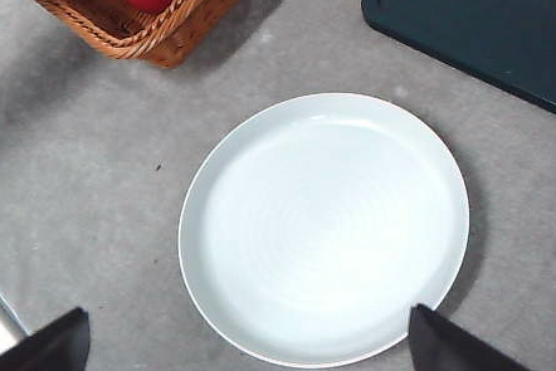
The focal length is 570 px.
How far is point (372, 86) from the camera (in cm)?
40.6
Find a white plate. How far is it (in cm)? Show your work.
Position in the image: (323, 218)
Edge pixels: (219, 333), (426, 126)
Size in the image = sqrt((426 - 219)^2 + (333 - 126)^2) = 293 px
Real size: about 18.4 cm
Distance from the camera = focal length * real size / size in the image = 570 * 18.4 / 293 = 35.8 cm
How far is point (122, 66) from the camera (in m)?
0.504
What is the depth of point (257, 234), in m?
0.382
